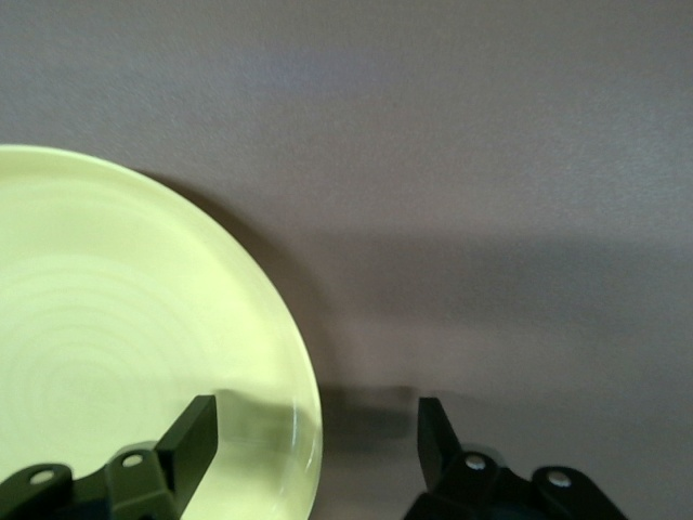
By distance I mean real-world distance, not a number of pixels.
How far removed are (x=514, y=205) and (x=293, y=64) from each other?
0.291ft

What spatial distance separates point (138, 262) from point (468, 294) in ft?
0.38

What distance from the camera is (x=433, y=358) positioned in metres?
0.15

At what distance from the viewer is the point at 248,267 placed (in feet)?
0.44

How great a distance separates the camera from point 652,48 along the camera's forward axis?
134mm

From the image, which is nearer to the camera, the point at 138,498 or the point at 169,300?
the point at 138,498

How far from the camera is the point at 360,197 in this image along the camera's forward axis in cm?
14.5

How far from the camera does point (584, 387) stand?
0.15 meters

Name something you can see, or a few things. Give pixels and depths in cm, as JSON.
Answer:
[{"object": "yellow plate", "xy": [119, 336], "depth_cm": 14.9}]

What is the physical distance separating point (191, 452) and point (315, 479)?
0.04 metres

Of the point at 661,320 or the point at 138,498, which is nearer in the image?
the point at 138,498

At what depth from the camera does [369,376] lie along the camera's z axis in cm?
15.3

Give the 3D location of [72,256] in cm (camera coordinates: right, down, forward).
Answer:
(-9.6, -0.2, 14.4)

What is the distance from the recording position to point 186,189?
14.5 cm

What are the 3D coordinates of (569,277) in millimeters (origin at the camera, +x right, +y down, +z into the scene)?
(78, 6, 148)

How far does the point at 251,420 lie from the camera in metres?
0.15

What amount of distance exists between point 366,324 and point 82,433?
113 millimetres
